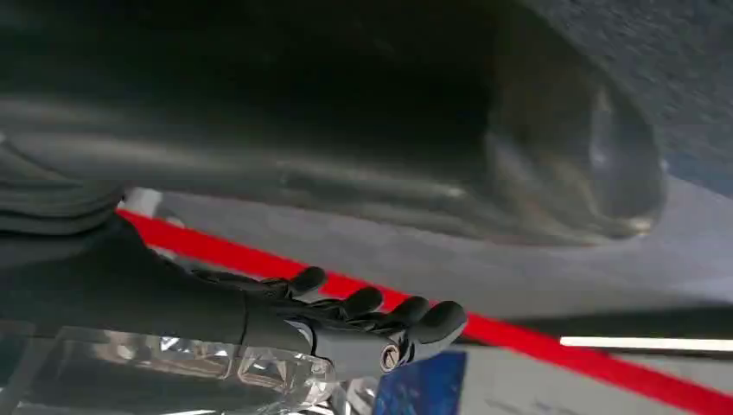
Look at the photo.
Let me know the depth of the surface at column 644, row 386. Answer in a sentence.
It's roughly 473 mm from the lens.
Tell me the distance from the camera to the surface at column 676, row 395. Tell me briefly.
About 475 mm from the camera.
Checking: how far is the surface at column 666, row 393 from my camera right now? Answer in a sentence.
The camera is 474 mm from the surface at column 666, row 393.
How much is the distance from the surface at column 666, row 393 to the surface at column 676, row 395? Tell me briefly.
Somewhere around 13 mm.
